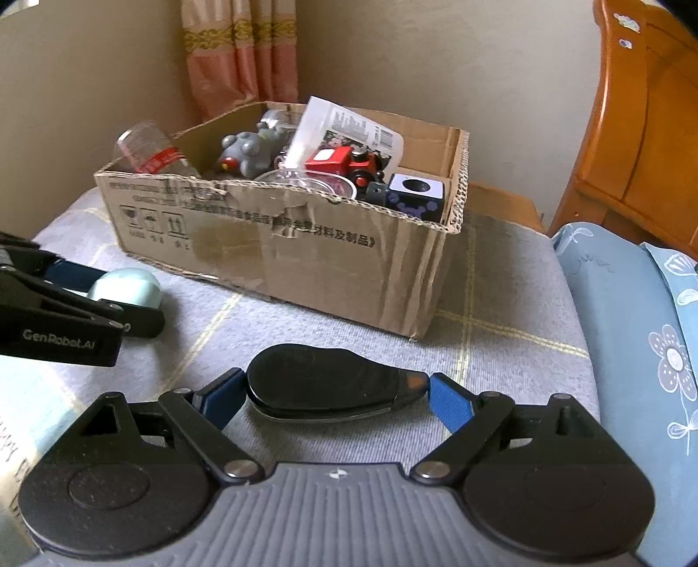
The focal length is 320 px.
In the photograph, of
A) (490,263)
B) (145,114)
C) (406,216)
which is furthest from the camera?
(145,114)

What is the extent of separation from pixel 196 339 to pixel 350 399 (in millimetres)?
106

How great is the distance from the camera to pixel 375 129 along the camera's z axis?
22.7 centimetres

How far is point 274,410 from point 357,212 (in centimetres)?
9.0

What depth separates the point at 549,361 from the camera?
6.94 inches

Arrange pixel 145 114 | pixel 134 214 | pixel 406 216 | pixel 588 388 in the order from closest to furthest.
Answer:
pixel 406 216 → pixel 588 388 → pixel 134 214 → pixel 145 114

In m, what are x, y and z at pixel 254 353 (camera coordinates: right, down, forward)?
(-0.046, 0.030, 0.175)

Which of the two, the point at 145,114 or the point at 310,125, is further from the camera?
the point at 145,114

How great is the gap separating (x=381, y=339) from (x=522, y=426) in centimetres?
11.1

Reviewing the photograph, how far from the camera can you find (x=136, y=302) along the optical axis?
166 millimetres

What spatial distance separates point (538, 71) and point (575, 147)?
217 mm

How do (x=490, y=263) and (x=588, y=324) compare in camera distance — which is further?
(x=588, y=324)

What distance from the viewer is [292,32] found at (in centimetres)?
53.5

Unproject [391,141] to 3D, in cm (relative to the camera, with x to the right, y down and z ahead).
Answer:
(4.2, -12.2, 22.9)

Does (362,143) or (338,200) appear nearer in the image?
(338,200)

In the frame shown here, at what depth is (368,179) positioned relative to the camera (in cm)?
20.9

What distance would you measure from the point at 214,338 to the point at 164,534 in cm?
15.2

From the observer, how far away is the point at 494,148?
708mm

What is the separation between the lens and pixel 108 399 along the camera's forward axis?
0.07 meters

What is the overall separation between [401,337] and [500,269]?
4.71 inches

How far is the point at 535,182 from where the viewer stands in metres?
0.71

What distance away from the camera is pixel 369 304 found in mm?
171

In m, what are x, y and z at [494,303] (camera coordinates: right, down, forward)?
(0.112, 0.004, 0.212)
